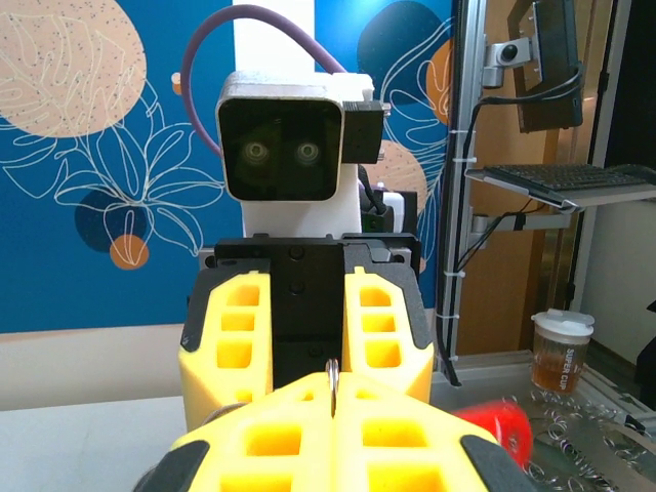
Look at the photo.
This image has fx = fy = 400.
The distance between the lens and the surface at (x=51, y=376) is 70 centimetres.
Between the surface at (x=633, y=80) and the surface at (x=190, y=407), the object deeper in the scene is the surface at (x=633, y=80).
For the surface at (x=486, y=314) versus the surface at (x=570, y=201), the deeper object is the surface at (x=486, y=314).
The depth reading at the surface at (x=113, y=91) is 61 centimetres.
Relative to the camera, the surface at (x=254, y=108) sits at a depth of 13 centimetres.
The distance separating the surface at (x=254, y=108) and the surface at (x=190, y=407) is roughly 9 centimetres.
